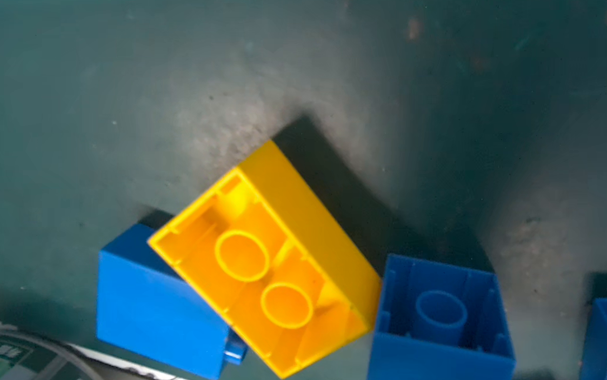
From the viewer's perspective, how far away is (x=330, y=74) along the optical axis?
0.326 feet

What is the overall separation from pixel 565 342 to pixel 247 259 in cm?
9.7

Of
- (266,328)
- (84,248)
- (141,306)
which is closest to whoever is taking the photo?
(266,328)

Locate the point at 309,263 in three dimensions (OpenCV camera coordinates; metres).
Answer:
(0.002, 0.016, 0.096)

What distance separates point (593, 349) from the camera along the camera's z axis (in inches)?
3.83

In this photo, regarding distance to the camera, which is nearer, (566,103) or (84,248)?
(566,103)

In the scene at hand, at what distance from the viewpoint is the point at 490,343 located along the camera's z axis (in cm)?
8.6

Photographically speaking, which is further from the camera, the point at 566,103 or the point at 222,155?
the point at 222,155

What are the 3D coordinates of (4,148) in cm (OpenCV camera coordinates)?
(-8.5, -1.1, 13.7)

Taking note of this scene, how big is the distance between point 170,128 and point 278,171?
3.7 cm

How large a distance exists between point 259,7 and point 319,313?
70 millimetres

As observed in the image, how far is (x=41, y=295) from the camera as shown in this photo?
15.6cm

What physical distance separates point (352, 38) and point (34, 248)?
0.404ft

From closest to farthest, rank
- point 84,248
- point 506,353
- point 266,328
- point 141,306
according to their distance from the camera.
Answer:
point 506,353 < point 266,328 < point 141,306 < point 84,248

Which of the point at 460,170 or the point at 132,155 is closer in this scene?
the point at 460,170

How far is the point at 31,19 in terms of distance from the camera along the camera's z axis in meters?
0.118

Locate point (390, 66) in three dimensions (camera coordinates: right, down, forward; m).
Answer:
(0.021, -0.028, 0.094)

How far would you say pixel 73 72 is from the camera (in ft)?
0.394

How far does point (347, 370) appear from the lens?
133 millimetres

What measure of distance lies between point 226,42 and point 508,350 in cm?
9.5

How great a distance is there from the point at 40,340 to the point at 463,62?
0.169m

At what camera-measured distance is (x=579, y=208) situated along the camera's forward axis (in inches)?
3.61

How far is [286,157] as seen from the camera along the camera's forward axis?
0.363 feet
